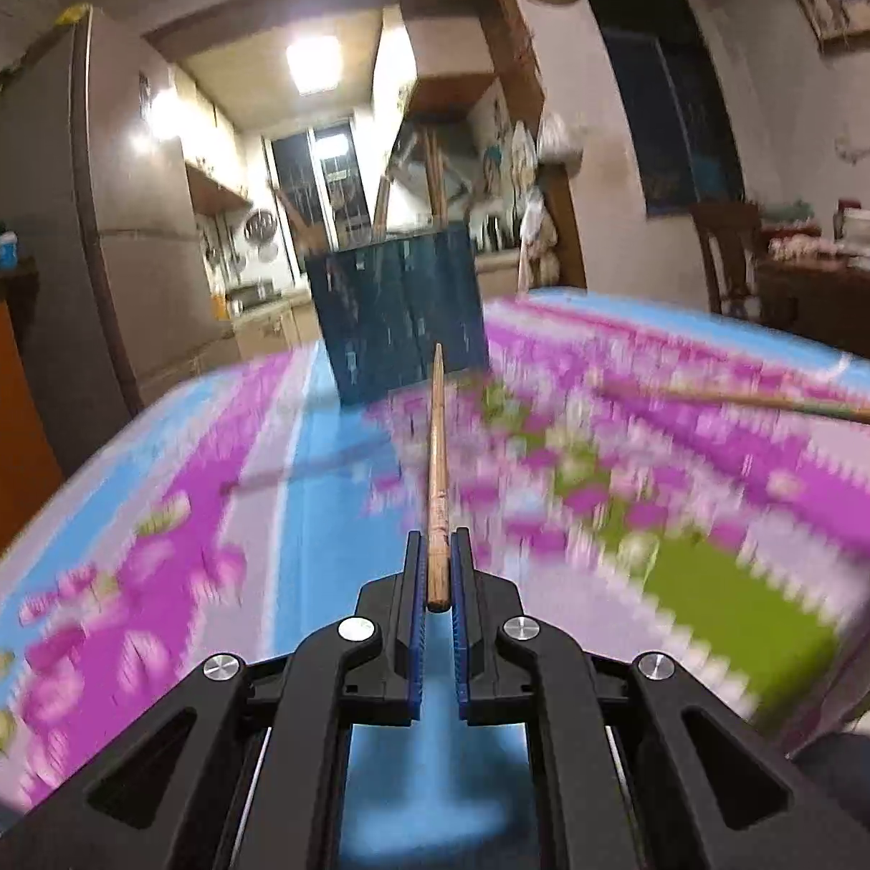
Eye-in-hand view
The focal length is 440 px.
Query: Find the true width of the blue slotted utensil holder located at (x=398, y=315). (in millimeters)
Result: I'd say 143 millimeters.
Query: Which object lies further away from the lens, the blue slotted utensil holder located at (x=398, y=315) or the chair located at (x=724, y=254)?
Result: I think the chair.
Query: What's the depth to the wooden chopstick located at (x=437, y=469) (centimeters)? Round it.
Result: Around 16 centimeters.
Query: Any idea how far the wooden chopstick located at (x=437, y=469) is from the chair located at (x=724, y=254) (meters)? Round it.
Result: Just about 2.09 meters.
